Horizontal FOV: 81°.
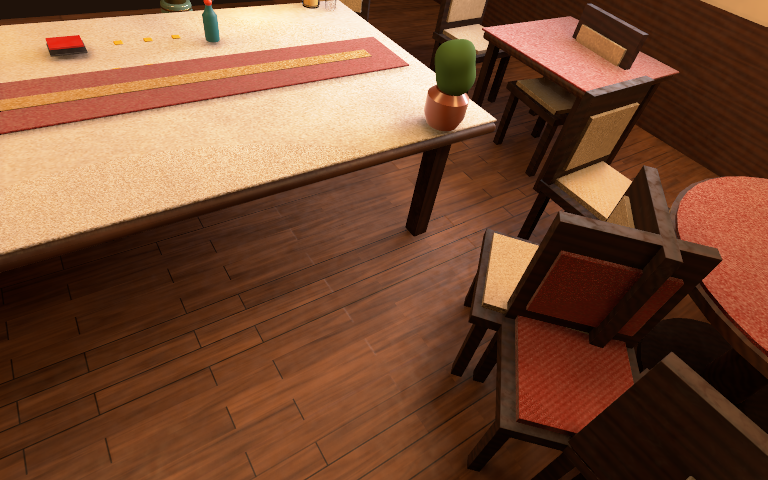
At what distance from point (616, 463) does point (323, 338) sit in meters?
1.241

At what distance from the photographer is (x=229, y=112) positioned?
1.842 m

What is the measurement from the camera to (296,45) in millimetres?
2360

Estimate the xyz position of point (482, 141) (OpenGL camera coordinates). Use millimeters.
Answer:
(750, 750, -3422)

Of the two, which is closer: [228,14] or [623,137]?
[228,14]

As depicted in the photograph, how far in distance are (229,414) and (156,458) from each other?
0.278 m

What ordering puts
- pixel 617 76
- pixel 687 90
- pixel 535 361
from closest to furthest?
pixel 535 361, pixel 617 76, pixel 687 90

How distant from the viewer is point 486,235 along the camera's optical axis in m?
1.981

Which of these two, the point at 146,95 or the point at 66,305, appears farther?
the point at 66,305

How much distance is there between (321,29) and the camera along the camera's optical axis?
8.354ft

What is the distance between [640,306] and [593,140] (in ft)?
3.495

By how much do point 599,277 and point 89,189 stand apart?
1.647m

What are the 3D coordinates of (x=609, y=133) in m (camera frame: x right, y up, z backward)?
(1.131, 0.534, -2.253)

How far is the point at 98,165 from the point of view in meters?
1.515

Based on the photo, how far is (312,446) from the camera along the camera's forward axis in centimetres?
172.7

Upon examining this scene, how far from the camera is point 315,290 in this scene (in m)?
2.239

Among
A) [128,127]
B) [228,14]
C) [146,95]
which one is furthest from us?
[228,14]

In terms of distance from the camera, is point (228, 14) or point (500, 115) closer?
point (228, 14)

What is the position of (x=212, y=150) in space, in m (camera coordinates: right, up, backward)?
(-0.632, 0.330, -1.656)

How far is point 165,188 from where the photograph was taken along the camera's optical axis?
1483 mm

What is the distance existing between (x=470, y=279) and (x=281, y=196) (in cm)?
120.6

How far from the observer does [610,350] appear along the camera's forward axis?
5.268 ft

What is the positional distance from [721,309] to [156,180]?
1.900 m
